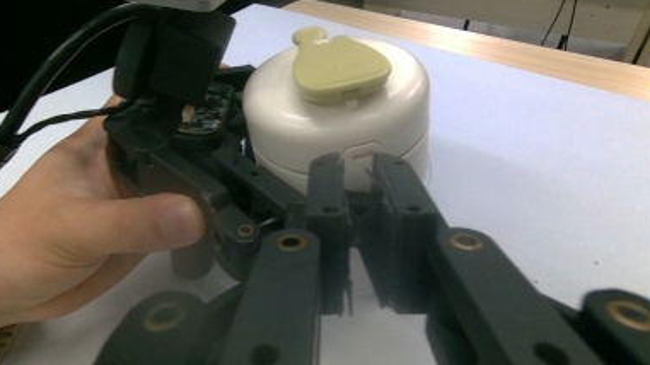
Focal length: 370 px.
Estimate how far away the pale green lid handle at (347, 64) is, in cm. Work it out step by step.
Real size: about 3.6 cm
Edge pixels: (294, 64), (389, 64)
Size in the image = 389 - 294 = 95 px
Distance = focal length * real size / size in the image = 370 * 3.6 / 95 = 14.0 cm
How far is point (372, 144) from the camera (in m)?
0.13
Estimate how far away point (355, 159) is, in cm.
13.3
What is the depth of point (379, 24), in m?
0.51
